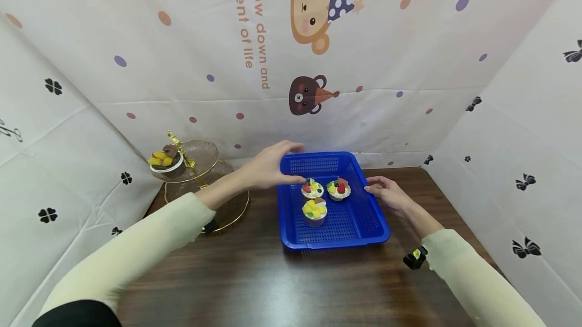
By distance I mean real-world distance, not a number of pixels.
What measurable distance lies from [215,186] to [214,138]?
285 millimetres

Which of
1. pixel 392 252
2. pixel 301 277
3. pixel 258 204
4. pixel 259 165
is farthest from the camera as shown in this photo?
pixel 258 204

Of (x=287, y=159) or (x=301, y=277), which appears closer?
(x=301, y=277)

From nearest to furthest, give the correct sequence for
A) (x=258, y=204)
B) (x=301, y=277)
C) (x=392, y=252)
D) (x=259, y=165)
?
(x=259, y=165), (x=301, y=277), (x=392, y=252), (x=258, y=204)

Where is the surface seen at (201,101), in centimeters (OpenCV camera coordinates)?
(-21.0, -15.8, 49.6)

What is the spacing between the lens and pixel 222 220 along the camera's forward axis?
64.6 cm

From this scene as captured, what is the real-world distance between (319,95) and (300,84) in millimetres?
63

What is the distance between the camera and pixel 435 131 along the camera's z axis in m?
0.67

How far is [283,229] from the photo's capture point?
0.52m

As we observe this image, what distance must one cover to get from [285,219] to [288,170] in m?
0.24

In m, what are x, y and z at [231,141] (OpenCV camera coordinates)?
(-0.175, -0.067, 0.632)

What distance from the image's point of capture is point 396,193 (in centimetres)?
54.0

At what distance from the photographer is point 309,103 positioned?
0.53m

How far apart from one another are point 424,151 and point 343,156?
296mm

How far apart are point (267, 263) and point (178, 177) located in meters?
0.34

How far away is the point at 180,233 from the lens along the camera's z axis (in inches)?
12.98

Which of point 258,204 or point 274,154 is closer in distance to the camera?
point 274,154

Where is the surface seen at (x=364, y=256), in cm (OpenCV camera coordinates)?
(20.3, 28.8, 57.6)

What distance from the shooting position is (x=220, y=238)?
61.4 centimetres

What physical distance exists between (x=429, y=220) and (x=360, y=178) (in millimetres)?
220

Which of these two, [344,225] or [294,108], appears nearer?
[294,108]

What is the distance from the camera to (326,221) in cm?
63.8

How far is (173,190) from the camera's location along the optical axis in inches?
23.21
